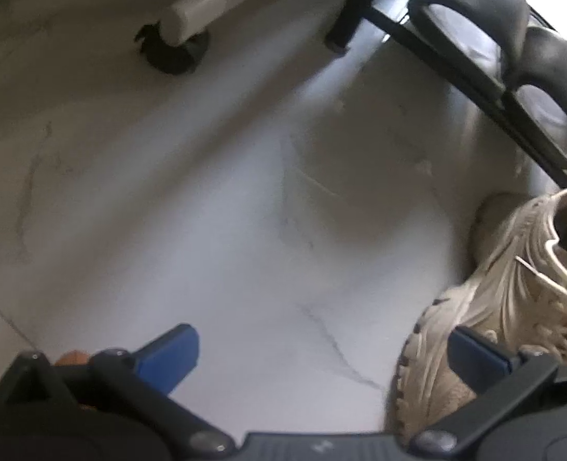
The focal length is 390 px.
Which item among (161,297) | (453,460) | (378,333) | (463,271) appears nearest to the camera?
(453,460)

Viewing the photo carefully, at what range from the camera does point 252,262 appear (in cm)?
23.9

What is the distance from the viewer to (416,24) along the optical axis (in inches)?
10.22

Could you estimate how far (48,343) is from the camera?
189mm

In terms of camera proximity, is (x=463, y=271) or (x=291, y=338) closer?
(x=291, y=338)

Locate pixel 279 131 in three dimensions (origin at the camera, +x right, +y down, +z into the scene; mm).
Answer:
(-4, -72, 273)

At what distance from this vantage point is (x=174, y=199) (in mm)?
238

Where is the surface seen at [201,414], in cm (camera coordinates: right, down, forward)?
(-5.0, 10.6, 20.2)

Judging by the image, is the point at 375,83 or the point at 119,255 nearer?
the point at 119,255

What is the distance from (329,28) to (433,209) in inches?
7.62

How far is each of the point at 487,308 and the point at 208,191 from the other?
0.195 meters

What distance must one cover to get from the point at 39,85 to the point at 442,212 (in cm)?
33.4

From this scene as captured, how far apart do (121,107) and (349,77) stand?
0.188 m

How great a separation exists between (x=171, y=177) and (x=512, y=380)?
0.221m

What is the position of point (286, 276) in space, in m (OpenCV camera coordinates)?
(0.002, 0.029, 0.242)

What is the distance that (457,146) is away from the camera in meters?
0.321

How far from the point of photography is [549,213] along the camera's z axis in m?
0.215

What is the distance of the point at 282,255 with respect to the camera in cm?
24.5

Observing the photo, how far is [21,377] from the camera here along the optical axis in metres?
0.076

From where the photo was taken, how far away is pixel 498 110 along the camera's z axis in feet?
0.915

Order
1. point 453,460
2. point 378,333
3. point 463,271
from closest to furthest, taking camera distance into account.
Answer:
1. point 453,460
2. point 378,333
3. point 463,271

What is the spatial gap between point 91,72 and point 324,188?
0.654ft
